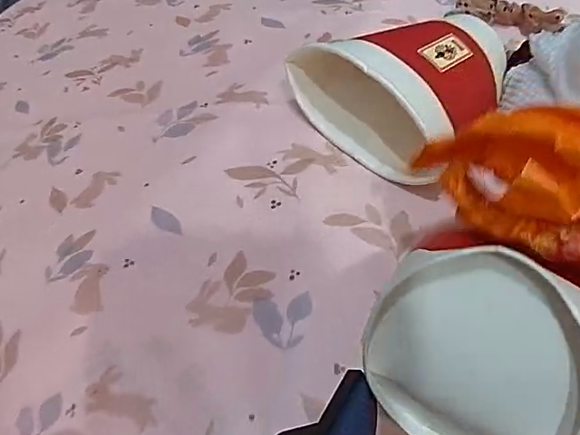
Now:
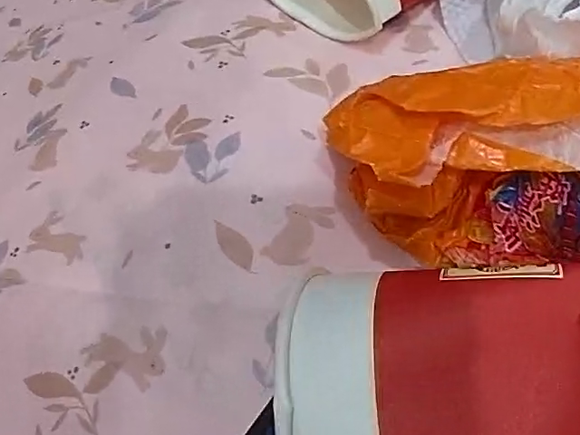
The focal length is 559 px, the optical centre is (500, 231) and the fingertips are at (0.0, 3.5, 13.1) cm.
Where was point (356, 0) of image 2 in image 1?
[416, 145]
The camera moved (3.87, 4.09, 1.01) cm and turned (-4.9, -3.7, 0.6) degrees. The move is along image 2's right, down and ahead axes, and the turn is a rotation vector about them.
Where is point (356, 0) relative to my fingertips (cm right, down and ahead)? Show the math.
In image 1: (416, 145)
Lens distortion: too large to triangulate
Depth ≈ 20.7 cm
Right of the camera ≈ -5.8 cm
Down from the camera ≈ -9.4 cm
From the fingertips = (right, down, depth) − fingertips = (-5.8, -9.4, 20.7) − (0.0, 3.5, 13.1) = (-5.8, -12.9, 7.6) cm
Would the fingertips close on that exact spot? no
